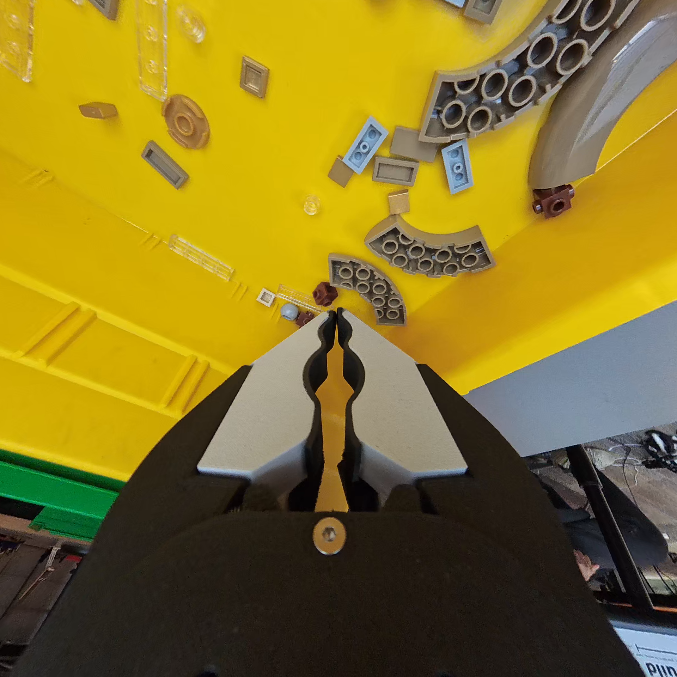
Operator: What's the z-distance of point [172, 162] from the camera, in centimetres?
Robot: 11.3 centimetres.
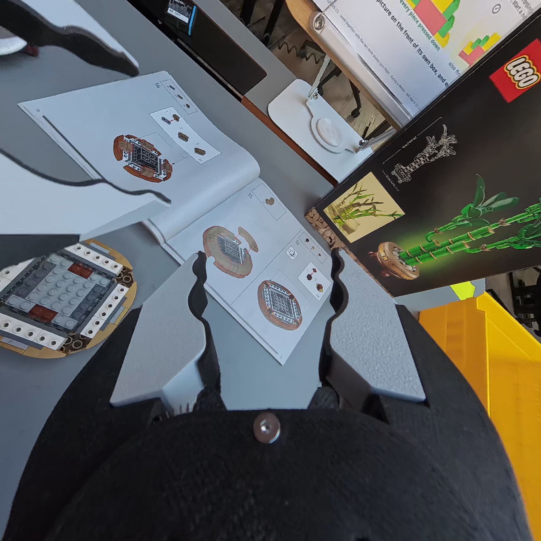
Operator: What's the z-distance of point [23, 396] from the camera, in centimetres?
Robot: 17.2 centimetres.
